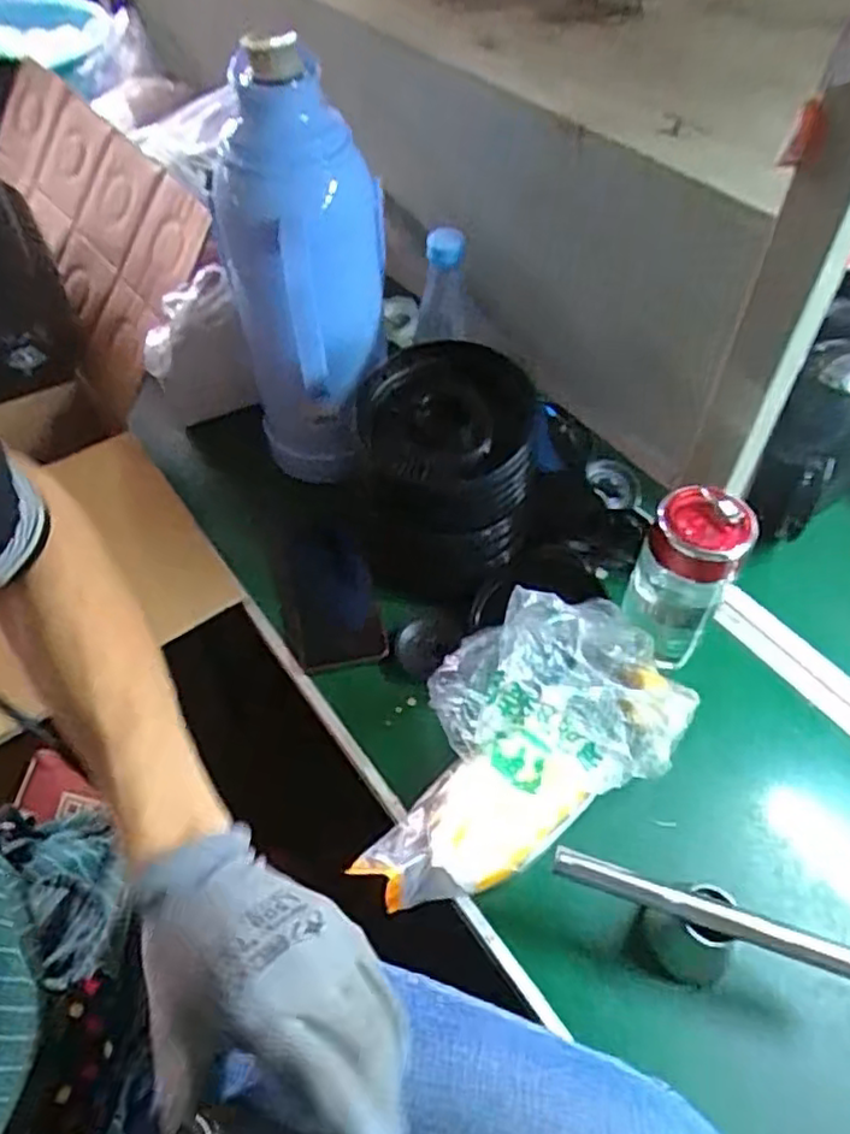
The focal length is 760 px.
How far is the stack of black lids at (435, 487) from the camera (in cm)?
64.6
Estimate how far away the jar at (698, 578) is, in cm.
59.3
